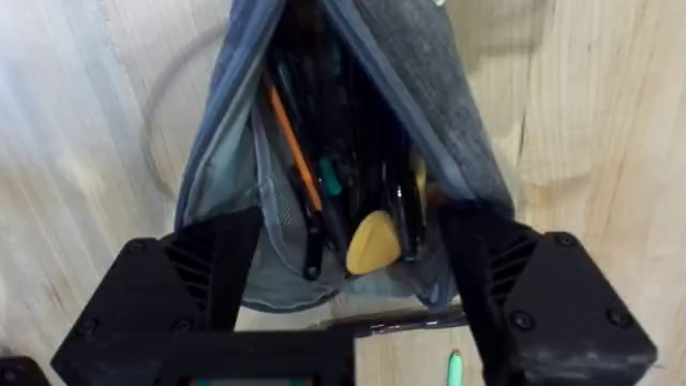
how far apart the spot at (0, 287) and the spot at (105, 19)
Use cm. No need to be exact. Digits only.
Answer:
22
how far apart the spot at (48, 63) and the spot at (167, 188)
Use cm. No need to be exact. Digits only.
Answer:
9
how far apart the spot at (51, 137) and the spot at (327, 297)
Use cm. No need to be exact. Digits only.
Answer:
20
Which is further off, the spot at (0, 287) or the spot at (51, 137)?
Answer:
spot at (0, 287)
